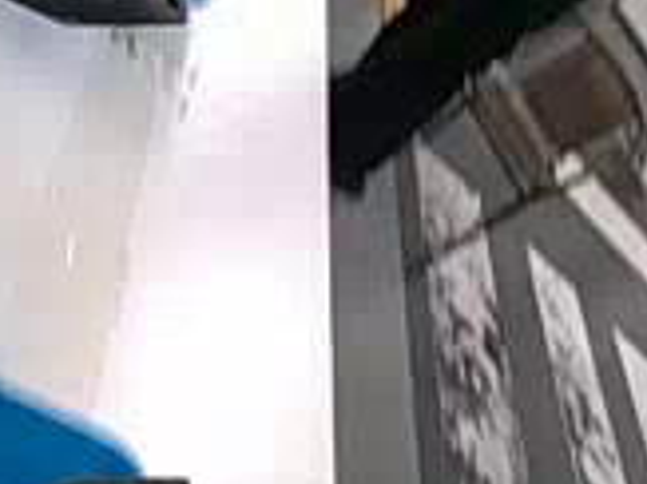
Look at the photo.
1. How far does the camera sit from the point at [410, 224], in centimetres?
The point at [410, 224] sits about 267 centimetres away.
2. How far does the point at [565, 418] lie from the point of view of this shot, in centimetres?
The depth is 280 centimetres.
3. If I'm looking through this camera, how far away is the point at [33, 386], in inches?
That's 16 inches.
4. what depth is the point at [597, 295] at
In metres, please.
The depth is 3.76 metres.
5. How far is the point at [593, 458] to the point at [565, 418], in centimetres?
Close to 18 centimetres.
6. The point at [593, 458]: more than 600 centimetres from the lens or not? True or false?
False
